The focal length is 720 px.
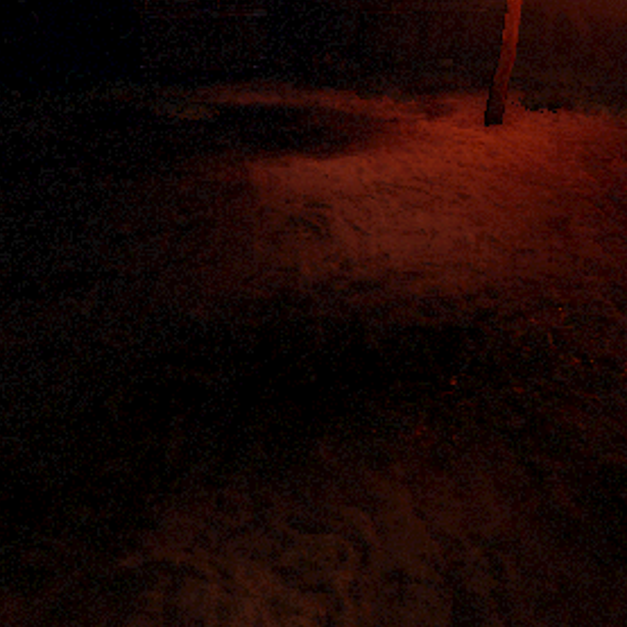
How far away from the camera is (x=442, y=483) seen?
292 centimetres

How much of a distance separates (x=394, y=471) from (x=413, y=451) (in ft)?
0.59

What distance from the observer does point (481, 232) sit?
5.51m

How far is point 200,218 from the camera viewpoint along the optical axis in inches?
214

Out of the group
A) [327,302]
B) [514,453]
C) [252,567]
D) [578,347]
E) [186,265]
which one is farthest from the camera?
[186,265]

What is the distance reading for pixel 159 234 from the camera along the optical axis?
16.7ft

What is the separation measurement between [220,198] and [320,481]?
342 cm

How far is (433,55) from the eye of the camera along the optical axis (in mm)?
11922

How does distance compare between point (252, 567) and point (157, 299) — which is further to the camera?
point (157, 299)

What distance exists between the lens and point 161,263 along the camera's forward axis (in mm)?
4673

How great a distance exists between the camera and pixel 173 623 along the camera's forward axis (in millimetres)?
2270

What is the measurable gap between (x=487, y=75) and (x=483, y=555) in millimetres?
10281

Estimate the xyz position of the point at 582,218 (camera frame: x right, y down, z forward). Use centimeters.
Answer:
(218, -76, 588)

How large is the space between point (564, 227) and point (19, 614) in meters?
4.78

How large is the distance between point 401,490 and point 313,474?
14.3 inches

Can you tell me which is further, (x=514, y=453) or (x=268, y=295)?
(x=268, y=295)

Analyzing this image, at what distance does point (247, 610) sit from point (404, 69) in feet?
34.0

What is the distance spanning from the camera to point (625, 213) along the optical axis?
607 cm

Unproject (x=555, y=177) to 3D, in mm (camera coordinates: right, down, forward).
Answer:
(2291, -1276, 6879)

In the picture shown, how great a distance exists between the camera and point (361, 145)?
24.8 feet

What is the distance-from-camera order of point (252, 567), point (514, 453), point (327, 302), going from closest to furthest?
point (252, 567)
point (514, 453)
point (327, 302)

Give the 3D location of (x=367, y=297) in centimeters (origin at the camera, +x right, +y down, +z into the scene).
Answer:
(33, -9, 441)
